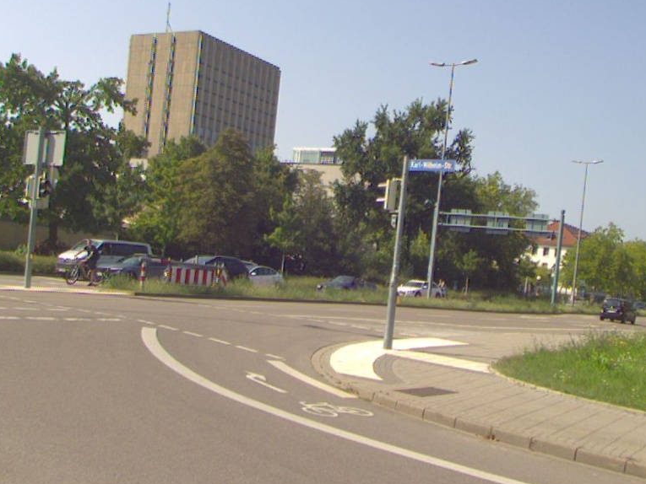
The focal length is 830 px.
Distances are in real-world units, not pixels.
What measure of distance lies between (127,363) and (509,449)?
5.16 meters

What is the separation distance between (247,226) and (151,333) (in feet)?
169

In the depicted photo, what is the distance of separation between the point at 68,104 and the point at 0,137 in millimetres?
5822

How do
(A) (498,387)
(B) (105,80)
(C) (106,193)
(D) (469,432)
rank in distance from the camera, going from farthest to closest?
1. (B) (105,80)
2. (C) (106,193)
3. (A) (498,387)
4. (D) (469,432)

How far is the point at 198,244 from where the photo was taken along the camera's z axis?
75464mm

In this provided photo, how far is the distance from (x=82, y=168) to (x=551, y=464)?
42.3 metres

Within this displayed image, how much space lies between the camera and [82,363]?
10.5 metres

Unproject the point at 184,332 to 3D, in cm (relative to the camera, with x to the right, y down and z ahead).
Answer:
(-250, 158, 1494)

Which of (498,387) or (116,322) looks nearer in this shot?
(498,387)

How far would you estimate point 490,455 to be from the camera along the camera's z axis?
26.8 feet

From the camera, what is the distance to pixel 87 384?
29.8 ft

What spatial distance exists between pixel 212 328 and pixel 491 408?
6960 mm

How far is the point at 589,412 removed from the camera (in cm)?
1075

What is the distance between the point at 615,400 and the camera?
1139 cm

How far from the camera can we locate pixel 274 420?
27.8 feet

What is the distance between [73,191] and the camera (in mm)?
47475

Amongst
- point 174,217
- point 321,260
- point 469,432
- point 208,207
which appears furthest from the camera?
point 321,260

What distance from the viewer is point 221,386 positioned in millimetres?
10267

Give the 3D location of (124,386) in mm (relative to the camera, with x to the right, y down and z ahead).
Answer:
(-2244, 1582, 9332)

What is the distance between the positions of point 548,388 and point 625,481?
457 cm

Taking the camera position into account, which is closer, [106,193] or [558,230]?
[106,193]

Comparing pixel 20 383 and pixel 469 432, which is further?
pixel 469 432

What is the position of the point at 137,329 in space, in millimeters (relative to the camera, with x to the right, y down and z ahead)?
(-3275, 1491, 14571)
